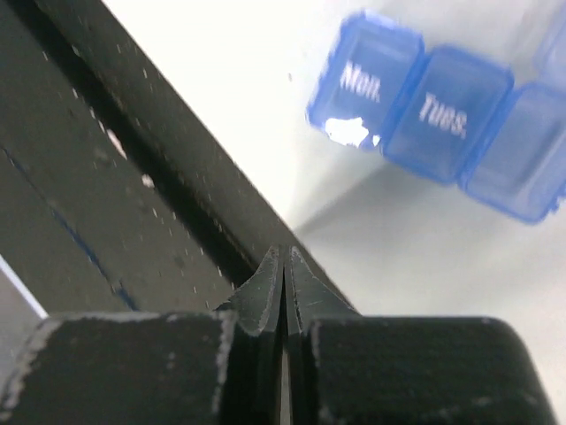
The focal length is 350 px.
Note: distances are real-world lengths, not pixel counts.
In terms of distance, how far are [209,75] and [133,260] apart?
0.109 m

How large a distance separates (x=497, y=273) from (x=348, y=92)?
9.5 centimetres

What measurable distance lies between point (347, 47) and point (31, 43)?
17.1 centimetres

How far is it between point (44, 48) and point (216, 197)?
0.122 metres

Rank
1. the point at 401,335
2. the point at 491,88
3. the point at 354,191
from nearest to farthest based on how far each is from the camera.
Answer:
the point at 401,335
the point at 491,88
the point at 354,191

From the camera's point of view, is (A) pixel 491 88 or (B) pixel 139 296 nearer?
(A) pixel 491 88

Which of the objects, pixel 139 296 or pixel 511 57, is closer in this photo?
pixel 511 57

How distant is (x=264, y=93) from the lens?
0.504ft

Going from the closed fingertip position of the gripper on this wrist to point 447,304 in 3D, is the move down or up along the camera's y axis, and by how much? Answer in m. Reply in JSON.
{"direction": "down", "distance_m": 0.022}

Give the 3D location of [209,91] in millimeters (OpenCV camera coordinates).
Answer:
(-36, -57, 161)

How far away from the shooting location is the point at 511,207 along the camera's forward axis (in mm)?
123

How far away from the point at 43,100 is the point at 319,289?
190 mm

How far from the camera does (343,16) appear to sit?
13.7cm

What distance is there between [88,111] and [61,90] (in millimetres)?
20

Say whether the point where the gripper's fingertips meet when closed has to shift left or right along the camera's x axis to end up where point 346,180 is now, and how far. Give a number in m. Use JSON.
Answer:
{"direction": "right", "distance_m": 0.027}

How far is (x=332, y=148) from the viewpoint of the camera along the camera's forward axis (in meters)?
0.150

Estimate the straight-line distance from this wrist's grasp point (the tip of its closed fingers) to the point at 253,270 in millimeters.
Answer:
34

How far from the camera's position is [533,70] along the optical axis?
0.122 m

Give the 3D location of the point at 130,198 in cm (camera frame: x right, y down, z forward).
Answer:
(-8.4, -0.9, 18.5)

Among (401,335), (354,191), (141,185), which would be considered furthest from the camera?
(141,185)

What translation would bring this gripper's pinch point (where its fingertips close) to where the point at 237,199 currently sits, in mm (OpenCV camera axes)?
(-23, -24, 19)

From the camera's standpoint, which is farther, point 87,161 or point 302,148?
point 87,161

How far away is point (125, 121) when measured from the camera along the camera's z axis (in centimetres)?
17.7

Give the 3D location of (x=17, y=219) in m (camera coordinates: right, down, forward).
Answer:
(-0.169, 0.003, 0.214)

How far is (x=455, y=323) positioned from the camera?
0.034 meters

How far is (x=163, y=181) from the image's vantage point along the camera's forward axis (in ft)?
0.585

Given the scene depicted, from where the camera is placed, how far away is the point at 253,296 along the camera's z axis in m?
0.090
